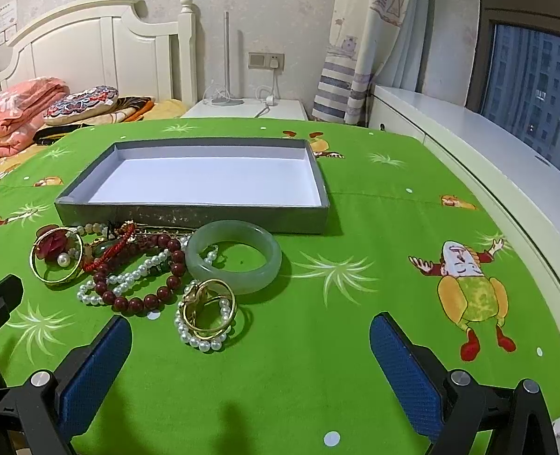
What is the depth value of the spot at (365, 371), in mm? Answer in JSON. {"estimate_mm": 171}
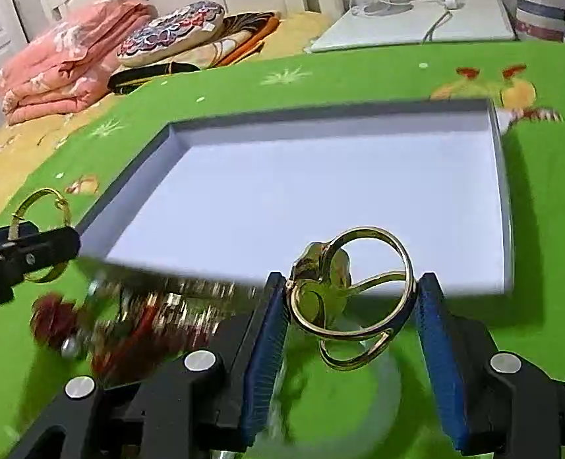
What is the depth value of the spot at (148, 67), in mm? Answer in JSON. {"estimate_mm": 1097}
